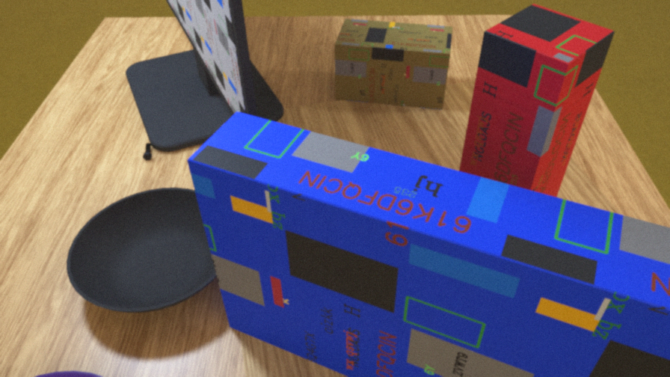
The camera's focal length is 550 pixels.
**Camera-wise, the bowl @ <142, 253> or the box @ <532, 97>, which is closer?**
The box

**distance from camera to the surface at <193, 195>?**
54.8cm

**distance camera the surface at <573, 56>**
38.5cm

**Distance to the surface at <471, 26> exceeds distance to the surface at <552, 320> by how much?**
58.3cm

